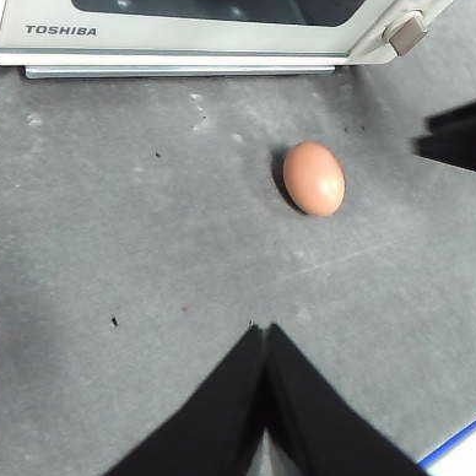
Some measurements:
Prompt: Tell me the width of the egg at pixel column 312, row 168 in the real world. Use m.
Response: roughly 0.047 meters

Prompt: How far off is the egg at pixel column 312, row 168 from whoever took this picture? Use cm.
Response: roughly 41.4 centimeters

